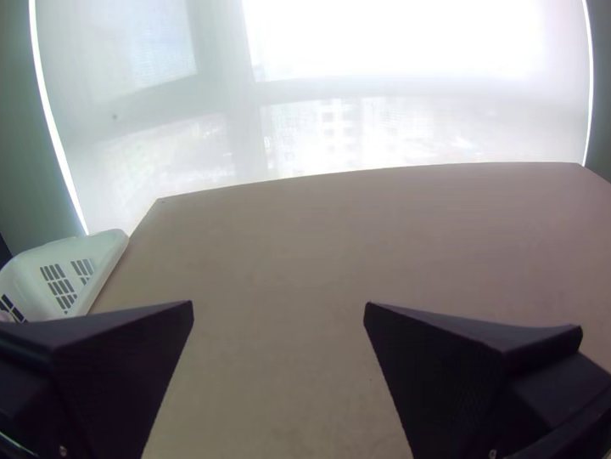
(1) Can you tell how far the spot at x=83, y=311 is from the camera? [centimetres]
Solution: 26.4 cm.
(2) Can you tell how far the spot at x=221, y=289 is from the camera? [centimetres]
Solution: 30.9 cm.
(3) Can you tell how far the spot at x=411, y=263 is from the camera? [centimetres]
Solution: 32.0 cm.
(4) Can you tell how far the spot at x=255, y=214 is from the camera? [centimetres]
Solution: 45.5 cm.
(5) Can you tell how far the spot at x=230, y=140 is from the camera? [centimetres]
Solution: 67.3 cm.
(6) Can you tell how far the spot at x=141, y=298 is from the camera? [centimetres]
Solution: 29.9 cm.
